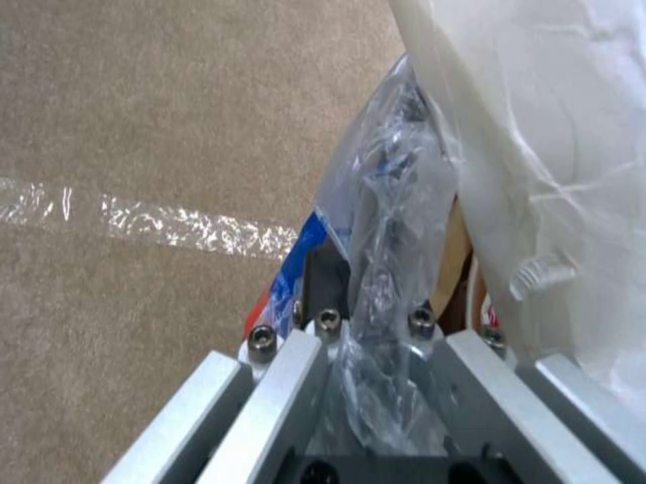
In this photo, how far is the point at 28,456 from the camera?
304 mm

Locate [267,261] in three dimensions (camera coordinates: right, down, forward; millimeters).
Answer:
(-77, 24, 466)

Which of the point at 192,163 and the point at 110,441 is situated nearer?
the point at 110,441

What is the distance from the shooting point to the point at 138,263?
39.7 centimetres

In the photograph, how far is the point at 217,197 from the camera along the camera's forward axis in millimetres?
468

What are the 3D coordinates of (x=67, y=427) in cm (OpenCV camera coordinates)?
(-25.3, 14.2, 32.1)

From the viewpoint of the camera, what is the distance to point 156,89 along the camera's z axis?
1.605 ft

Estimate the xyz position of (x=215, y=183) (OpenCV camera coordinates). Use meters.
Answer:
(-0.154, -0.060, 0.475)

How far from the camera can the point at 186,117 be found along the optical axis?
1.618 ft

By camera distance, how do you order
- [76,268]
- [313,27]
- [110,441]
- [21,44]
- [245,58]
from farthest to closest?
[313,27], [245,58], [21,44], [76,268], [110,441]

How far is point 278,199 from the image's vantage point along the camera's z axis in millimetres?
508

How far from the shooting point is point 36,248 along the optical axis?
1.186ft

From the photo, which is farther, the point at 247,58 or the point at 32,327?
the point at 247,58

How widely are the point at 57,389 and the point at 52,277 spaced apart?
0.09 meters

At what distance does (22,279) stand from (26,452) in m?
0.13

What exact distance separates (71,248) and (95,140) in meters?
0.12

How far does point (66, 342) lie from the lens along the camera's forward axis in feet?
1.13

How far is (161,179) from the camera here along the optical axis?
44.5 cm

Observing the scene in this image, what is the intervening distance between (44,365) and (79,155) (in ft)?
0.65

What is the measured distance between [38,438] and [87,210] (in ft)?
0.62

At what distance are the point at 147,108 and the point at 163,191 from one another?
0.11 m

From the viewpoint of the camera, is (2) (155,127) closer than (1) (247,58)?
Yes

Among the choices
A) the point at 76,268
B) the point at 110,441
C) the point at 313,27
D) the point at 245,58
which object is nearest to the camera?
the point at 110,441
